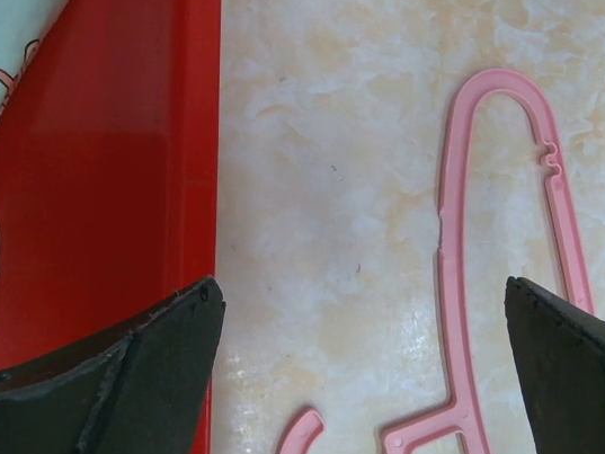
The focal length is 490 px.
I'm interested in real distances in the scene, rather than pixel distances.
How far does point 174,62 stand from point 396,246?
161 millimetres

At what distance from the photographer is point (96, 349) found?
9.5 cm

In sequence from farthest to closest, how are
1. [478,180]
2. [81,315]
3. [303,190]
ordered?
[478,180] > [303,190] > [81,315]

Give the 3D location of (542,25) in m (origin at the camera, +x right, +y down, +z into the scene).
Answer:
(0.168, -0.141, 0.321)

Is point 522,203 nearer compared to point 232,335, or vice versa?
point 232,335

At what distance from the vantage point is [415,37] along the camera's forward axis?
0.986ft

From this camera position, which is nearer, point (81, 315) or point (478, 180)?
point (81, 315)

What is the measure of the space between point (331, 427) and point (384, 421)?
3.3cm

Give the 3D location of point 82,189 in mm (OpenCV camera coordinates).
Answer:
(-108, -18, 256)

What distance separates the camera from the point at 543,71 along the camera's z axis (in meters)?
0.319

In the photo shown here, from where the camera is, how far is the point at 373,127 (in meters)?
0.292

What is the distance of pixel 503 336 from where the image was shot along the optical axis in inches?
11.99

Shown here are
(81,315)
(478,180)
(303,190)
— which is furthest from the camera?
(478,180)

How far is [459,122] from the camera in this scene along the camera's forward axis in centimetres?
30.3

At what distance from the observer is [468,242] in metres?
0.302

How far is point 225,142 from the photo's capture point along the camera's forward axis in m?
0.275

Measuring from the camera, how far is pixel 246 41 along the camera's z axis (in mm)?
280

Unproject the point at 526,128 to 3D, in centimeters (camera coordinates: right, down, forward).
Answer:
(15.2, -6.7, 31.5)

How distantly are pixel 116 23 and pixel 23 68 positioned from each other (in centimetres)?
5.4

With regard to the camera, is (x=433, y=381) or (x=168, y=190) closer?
(x=168, y=190)

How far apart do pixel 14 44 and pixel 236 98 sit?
0.334 ft

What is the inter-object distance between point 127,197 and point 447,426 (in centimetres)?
22.8

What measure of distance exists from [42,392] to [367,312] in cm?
23.0
